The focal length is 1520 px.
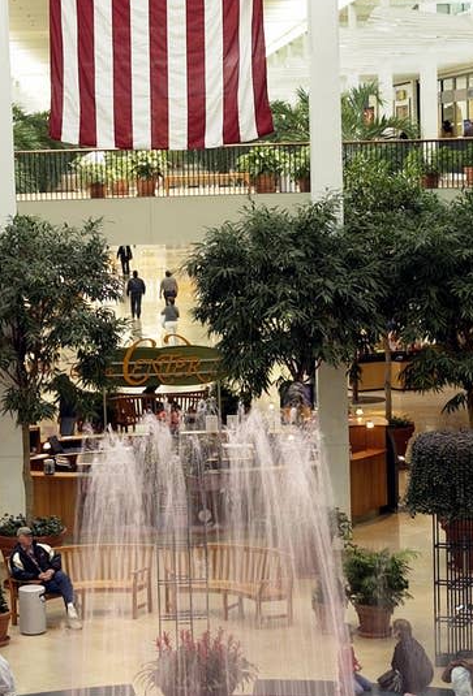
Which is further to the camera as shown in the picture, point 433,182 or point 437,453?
point 433,182

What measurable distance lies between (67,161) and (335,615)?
1175 centimetres

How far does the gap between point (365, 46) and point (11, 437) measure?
16.4 meters

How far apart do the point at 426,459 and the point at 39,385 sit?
20.5 feet

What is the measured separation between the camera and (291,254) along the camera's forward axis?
17928 millimetres

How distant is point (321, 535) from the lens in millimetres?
16035

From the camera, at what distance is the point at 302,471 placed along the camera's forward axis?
1750 cm

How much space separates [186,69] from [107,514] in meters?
5.22

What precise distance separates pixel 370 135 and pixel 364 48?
368cm

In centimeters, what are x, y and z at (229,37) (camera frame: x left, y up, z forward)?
(8, 353, 1733)

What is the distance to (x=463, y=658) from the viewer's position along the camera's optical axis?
39.3ft

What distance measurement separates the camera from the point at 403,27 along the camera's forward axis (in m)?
29.9

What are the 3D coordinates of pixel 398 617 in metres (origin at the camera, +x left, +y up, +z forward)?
(-1.61, -2.69, 15.19)

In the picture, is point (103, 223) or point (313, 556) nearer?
point (313, 556)

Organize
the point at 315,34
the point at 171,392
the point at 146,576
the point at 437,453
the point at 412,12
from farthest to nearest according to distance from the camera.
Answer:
the point at 412,12 → the point at 171,392 → the point at 315,34 → the point at 146,576 → the point at 437,453

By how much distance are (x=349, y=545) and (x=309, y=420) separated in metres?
3.84

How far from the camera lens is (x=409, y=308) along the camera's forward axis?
1870 cm

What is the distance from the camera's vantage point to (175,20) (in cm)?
1725

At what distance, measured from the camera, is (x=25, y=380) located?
17.7m

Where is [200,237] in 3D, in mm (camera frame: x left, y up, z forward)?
(507, 1531, 21043)

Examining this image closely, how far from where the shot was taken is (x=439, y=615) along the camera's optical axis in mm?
14562

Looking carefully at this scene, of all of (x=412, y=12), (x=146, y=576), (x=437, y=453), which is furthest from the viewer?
(x=412, y=12)

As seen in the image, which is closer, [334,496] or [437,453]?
[437,453]
